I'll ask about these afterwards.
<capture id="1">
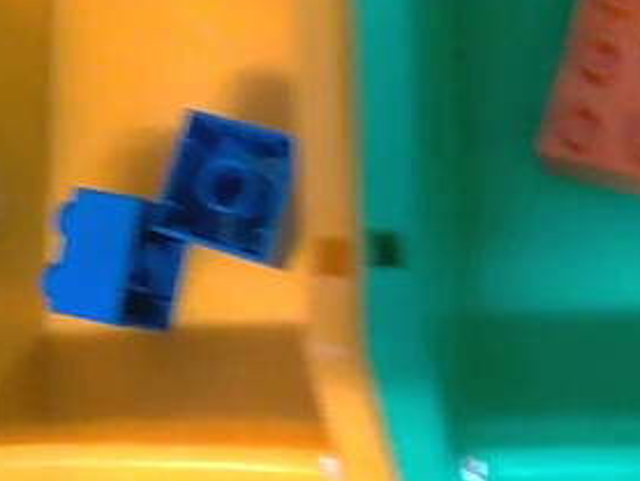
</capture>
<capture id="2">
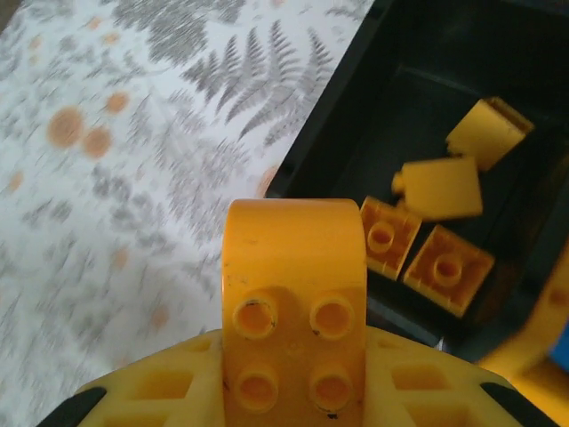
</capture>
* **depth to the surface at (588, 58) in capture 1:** 203 mm.
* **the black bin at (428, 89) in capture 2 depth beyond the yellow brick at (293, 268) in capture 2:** 162 mm.
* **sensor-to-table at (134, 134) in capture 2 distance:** 290 mm.
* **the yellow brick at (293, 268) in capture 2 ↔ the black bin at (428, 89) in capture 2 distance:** 210 mm.
